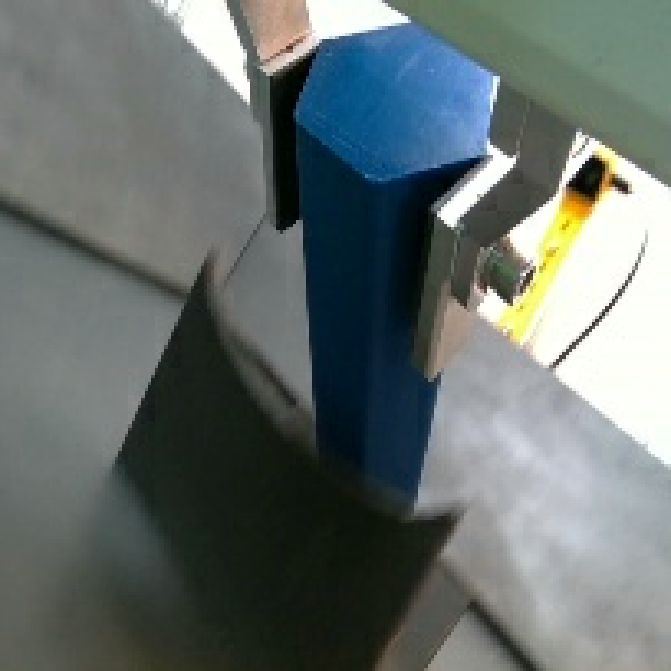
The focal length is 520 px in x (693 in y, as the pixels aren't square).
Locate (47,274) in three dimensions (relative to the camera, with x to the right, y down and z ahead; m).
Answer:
(-0.174, -0.027, 0.308)

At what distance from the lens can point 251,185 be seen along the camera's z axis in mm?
579

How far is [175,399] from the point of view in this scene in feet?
0.636

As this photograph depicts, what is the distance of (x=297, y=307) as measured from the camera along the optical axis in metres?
0.504

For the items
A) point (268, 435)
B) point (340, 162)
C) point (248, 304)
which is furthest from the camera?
point (248, 304)

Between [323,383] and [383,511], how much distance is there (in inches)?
1.48

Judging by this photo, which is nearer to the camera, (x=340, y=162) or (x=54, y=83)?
(x=340, y=162)

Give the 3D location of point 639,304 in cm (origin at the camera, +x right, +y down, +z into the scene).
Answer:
(50.0, -3.8, 85.0)

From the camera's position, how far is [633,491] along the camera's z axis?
398 millimetres

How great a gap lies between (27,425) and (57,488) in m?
0.028

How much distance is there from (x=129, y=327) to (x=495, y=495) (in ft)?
0.911

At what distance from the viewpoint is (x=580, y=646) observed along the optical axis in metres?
0.325

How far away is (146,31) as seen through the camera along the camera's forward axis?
46.5 centimetres

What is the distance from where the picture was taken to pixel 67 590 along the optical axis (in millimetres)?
139

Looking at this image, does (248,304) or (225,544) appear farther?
(248,304)

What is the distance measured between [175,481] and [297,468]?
5.3 centimetres

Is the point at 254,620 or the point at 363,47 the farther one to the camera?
the point at 254,620

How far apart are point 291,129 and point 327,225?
28mm

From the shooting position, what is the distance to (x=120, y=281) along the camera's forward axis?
1.293 ft

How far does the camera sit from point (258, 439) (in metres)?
0.173

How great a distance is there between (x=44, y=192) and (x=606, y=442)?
1.496ft

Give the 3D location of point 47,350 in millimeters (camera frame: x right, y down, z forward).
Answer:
(-134, 5, 237)

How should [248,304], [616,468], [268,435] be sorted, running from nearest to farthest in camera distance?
[268,435]
[616,468]
[248,304]
